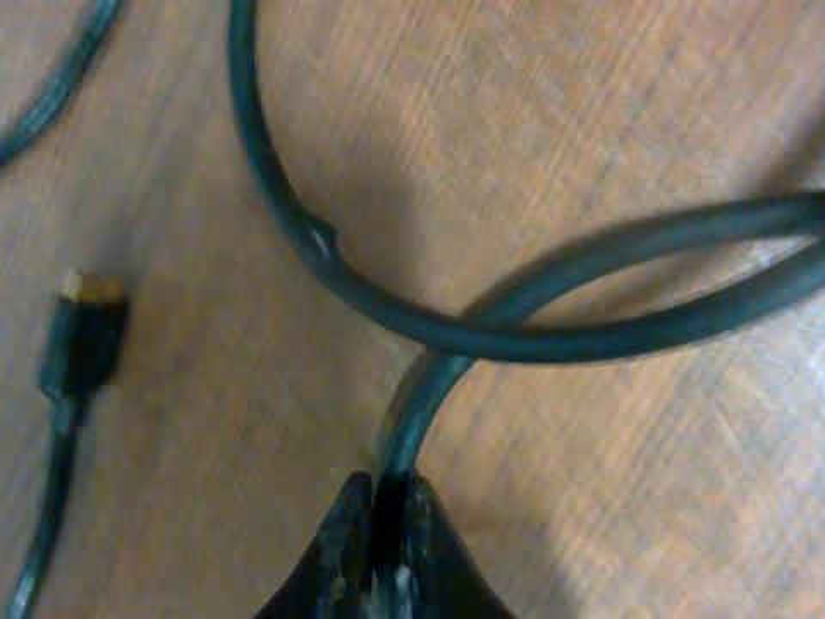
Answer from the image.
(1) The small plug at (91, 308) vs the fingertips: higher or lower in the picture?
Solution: higher
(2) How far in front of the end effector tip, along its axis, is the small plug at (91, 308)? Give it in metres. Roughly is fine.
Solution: 0.04 metres
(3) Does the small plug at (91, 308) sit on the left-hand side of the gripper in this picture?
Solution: yes
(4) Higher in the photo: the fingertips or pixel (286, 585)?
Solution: the fingertips
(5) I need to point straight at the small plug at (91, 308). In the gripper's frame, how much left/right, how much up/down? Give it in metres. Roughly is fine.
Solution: 0.07 metres left and 0.02 metres up
